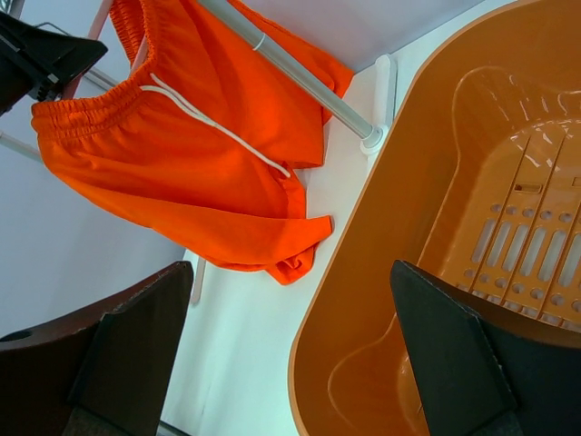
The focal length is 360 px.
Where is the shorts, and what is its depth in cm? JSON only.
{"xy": [182, 163], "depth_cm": 50.6}
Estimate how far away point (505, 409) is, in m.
0.07
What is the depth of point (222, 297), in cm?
72.7
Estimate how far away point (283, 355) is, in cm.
53.7
